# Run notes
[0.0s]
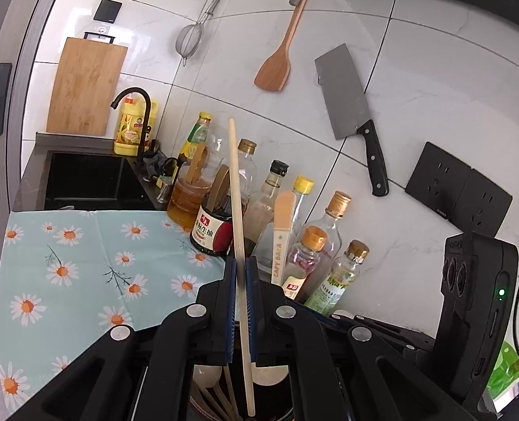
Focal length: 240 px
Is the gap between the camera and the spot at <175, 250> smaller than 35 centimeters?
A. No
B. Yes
A
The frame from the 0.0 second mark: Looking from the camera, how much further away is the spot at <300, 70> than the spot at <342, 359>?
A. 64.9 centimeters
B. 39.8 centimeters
B
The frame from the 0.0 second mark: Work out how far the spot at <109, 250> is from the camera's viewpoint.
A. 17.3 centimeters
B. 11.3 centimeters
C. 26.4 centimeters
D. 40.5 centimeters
D
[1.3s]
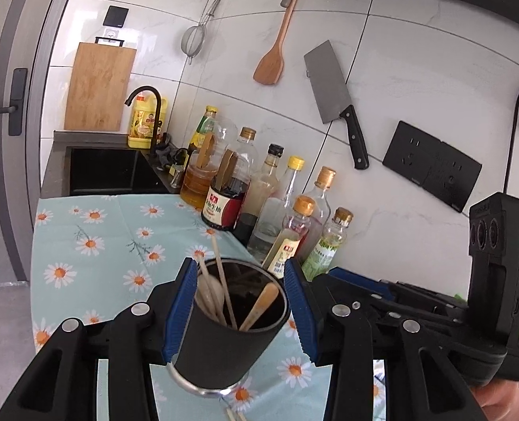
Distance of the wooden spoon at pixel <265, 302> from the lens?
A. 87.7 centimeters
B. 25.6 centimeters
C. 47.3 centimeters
B
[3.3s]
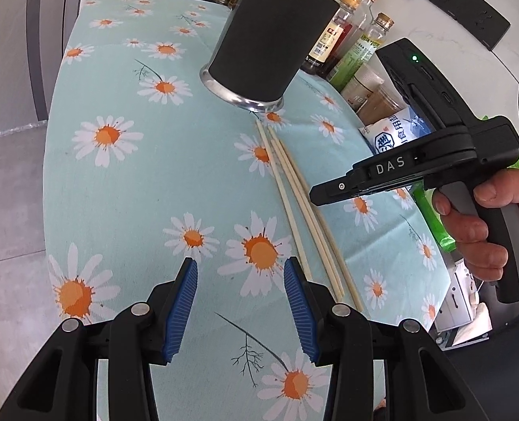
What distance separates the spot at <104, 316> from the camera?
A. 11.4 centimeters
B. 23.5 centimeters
A
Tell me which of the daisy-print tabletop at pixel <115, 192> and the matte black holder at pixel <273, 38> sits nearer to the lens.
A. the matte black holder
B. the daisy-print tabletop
B
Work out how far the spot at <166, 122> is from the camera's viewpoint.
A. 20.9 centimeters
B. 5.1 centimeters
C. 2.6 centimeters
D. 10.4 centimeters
A
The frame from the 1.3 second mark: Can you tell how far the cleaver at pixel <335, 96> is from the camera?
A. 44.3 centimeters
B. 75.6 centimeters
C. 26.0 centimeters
A
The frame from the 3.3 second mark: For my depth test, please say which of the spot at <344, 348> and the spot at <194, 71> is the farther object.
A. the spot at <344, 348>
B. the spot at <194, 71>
B
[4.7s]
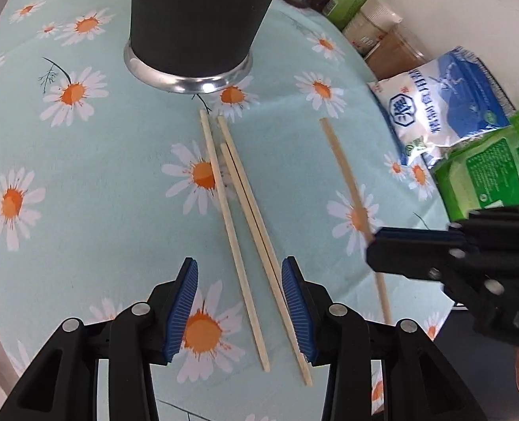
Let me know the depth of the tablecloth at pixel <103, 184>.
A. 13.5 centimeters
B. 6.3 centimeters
A
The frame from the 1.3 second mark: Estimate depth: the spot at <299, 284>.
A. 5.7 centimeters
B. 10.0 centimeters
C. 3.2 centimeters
B
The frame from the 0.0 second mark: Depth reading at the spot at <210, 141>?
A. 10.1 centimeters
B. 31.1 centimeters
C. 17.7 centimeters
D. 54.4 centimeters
D
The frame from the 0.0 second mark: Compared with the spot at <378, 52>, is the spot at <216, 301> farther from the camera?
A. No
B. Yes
A
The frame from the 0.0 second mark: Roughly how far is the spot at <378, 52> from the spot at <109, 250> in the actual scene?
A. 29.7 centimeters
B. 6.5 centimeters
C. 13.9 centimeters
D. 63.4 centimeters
D
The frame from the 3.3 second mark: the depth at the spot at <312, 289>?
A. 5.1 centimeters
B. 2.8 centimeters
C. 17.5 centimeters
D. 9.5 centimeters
D
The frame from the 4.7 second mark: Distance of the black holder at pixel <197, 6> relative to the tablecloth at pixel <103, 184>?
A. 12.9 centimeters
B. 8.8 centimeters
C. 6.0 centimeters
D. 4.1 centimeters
A
